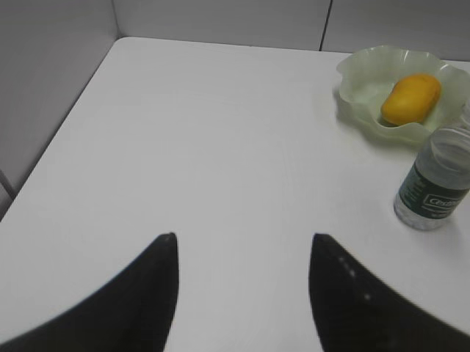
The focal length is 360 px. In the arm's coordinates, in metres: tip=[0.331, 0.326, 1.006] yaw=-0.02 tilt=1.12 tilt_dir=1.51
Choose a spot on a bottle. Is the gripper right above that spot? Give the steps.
Bottle: at (436, 183)
Going straight down, the gripper lands: below the image
Error right in the image ≈ 0.213 m
Error up in the image ≈ 0.183 m
Image right, in the arm's axes = (cos(yaw), sin(yaw)) = (cos(-0.02), sin(-0.02)) = (1.000, -0.020)
Image up, in the arm's axes = (-sin(yaw), cos(yaw)) = (0.020, 1.000)
Move = error right * image right + error up * image up = 0.213 * (1.000, -0.020) + 0.183 * (0.020, 1.000) = (0.217, 0.179) m
New position = tip + move = (0.331, 0.326) + (0.217, 0.179) = (0.548, 0.505) m
Length of the move = sqrt(0.217^2 + 0.179^2) = 0.281 m
Lined up (within 0.02 m)? 0.281 >= 0.02, so no
